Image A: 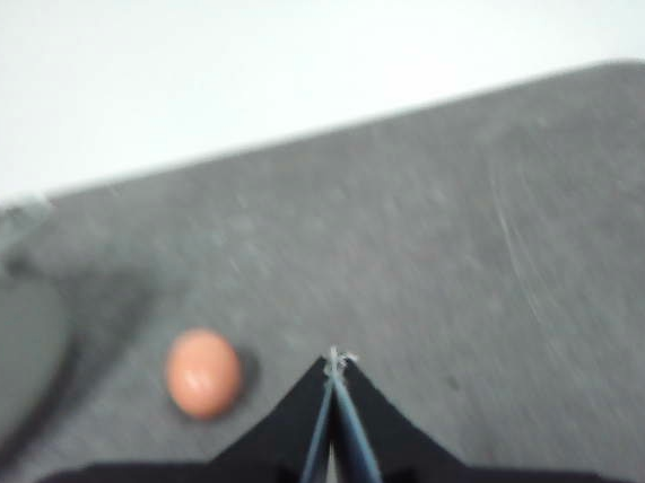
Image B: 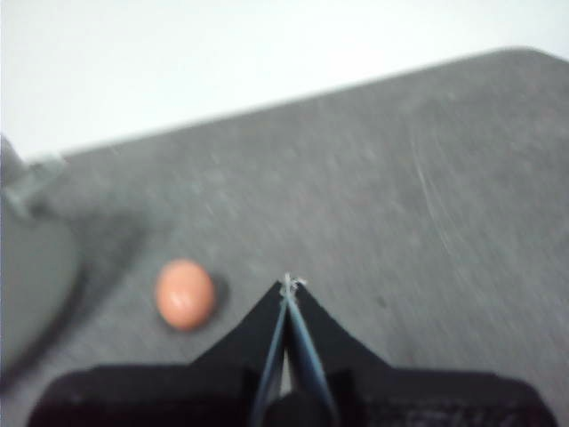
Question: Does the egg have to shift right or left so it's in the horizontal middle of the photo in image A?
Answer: right

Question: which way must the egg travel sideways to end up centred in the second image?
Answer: right

